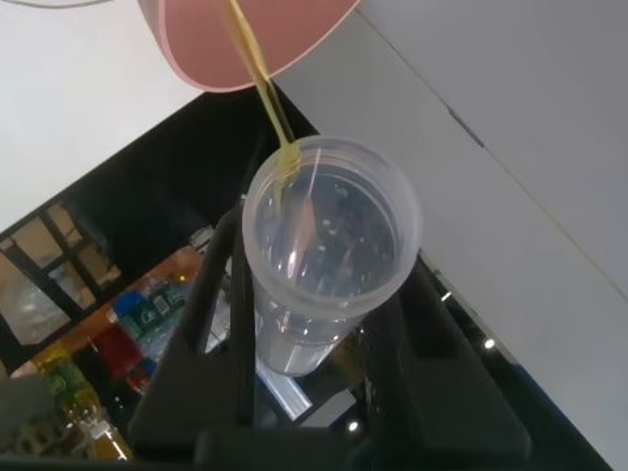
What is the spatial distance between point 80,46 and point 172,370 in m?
0.228

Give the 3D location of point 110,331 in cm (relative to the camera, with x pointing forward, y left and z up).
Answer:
(82.5, 41.5, -19.7)

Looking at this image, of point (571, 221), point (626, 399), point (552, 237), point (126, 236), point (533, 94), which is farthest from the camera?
point (126, 236)

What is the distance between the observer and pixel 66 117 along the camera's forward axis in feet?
0.862

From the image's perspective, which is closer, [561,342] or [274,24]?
[274,24]

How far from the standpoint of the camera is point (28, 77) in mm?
218

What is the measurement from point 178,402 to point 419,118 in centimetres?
41.9

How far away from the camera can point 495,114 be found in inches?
14.18

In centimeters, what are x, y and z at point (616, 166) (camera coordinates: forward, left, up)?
(30.4, -20.0, 4.6)

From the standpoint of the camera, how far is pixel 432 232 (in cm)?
56.5

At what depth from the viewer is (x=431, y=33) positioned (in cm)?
35.5

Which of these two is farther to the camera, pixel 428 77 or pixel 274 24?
pixel 428 77

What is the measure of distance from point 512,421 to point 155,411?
0.190ft

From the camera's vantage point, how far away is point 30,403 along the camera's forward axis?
1803mm

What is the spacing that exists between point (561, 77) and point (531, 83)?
0.023 metres

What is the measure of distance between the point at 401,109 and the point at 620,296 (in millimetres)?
257

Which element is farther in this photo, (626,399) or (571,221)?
(626,399)

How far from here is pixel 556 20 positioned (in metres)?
0.270

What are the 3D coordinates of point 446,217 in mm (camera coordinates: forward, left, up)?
(518, -154, 20)

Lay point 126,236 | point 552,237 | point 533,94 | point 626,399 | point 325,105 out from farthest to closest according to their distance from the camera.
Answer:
point 126,236 > point 325,105 > point 626,399 > point 552,237 > point 533,94

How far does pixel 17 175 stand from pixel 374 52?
33.7cm

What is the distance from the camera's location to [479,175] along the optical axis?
0.426 meters

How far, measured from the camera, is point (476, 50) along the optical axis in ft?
1.085
